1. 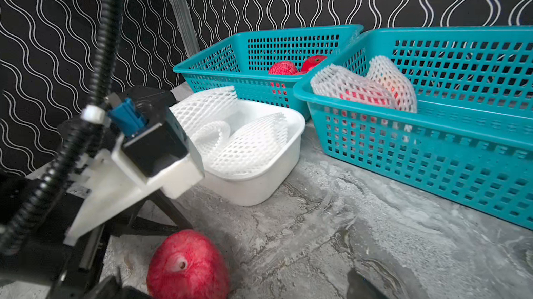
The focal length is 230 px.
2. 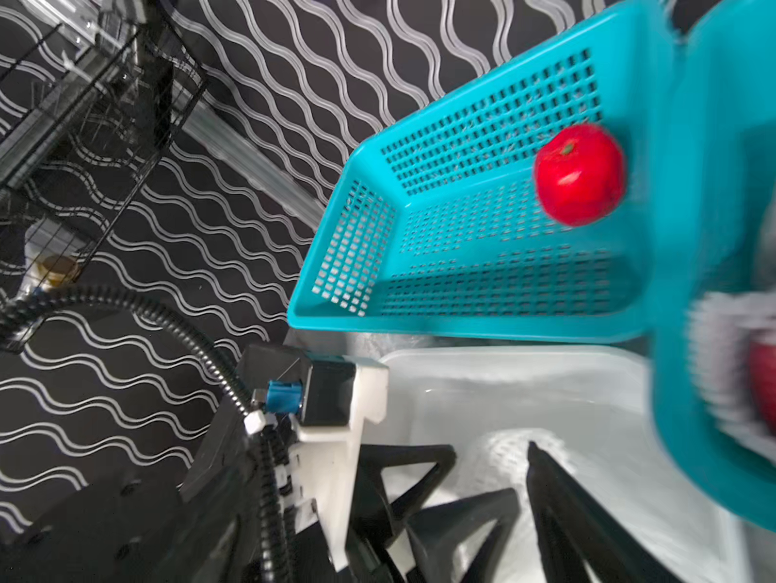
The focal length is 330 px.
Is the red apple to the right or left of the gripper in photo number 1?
left
